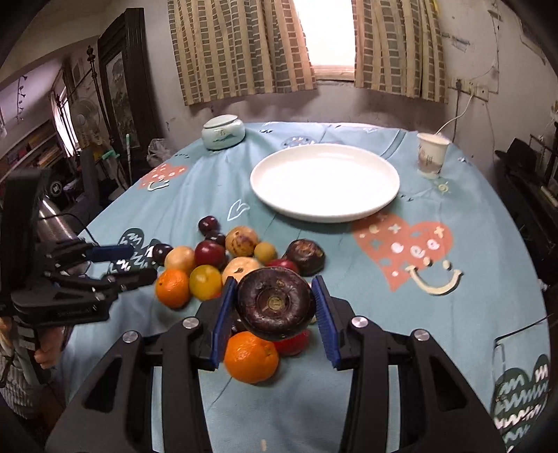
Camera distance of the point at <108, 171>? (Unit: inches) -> 77.9 inches.
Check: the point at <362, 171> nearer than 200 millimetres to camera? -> No.
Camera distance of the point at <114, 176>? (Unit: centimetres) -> It's about 201.5 centimetres away.
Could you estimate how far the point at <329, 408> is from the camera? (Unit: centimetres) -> It's about 12.6 centimetres away.
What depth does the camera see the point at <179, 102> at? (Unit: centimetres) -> Somewhere near 127.0 centimetres.
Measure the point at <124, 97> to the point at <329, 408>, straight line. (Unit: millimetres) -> ~1973 millimetres
